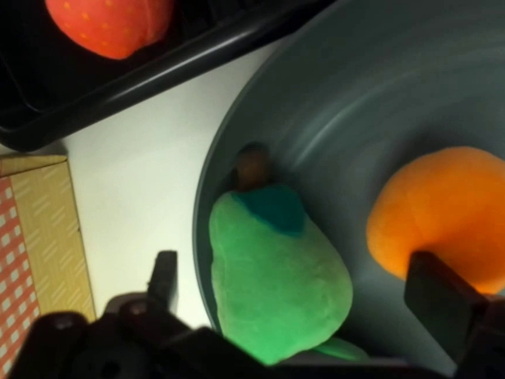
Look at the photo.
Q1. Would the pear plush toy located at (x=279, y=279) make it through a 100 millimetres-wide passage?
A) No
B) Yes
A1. B

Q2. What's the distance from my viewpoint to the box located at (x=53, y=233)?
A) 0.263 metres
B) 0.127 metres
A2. A

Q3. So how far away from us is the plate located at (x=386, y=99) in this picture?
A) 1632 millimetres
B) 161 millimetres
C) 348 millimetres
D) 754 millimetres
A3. B

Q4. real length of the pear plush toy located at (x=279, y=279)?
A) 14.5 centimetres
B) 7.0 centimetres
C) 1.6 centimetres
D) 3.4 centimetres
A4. B

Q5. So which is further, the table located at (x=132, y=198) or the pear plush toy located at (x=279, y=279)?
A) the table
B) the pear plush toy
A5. A

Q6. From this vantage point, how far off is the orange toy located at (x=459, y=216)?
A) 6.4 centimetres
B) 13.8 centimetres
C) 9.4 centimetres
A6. B

